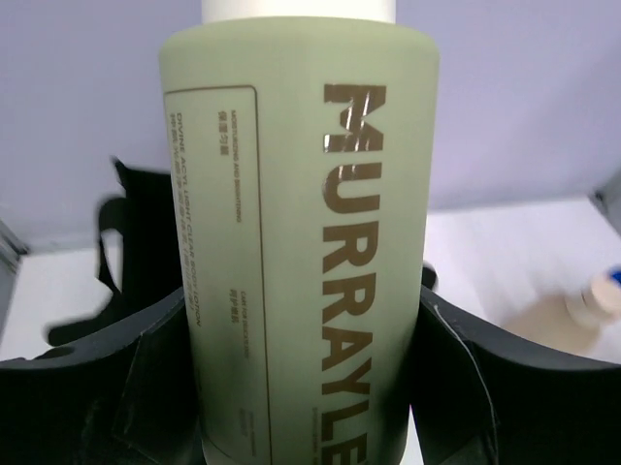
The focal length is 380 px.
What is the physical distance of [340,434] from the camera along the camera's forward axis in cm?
9.3

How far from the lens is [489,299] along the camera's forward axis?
640 mm

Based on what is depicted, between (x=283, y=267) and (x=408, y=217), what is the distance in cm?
3.2

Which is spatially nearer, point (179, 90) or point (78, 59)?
point (179, 90)

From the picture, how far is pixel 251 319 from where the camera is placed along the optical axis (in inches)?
3.27

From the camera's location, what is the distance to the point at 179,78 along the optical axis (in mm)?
78

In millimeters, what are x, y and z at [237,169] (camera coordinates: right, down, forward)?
(-15, -13, 75)

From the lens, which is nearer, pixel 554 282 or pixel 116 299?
pixel 116 299

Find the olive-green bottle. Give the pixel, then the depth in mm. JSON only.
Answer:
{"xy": [302, 243], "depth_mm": 77}

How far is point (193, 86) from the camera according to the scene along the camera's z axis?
0.248 ft

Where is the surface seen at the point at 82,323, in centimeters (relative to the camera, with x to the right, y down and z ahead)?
(-14.4, 5.5, 23.5)

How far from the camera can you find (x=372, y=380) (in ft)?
0.303

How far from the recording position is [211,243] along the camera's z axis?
8.4 centimetres

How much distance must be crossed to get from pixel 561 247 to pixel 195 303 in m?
0.818

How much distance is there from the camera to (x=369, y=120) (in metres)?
0.074

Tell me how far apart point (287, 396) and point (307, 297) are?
0.025 meters

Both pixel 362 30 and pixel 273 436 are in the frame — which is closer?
pixel 362 30

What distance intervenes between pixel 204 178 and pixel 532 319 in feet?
1.888
